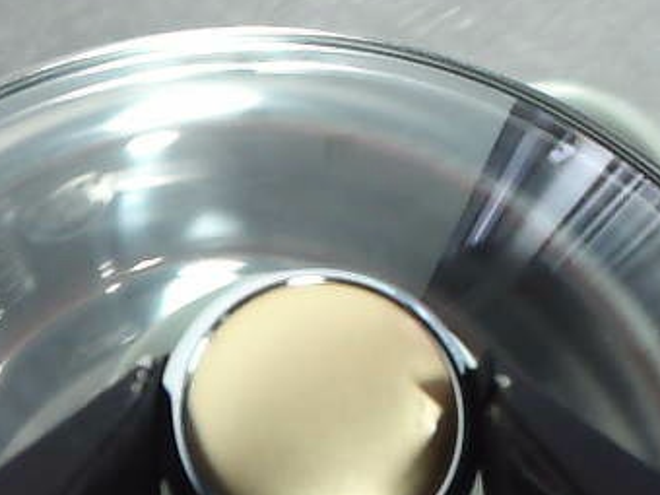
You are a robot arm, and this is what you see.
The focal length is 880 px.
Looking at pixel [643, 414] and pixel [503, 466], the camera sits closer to pixel [503, 466].
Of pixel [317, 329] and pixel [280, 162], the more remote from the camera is pixel [280, 162].
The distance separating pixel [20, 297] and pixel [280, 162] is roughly 7.3 centimeters.
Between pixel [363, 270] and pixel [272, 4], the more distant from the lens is pixel [272, 4].
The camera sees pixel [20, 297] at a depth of 21.8 centimeters.
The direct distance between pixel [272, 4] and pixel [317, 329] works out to 32.0 centimeters.
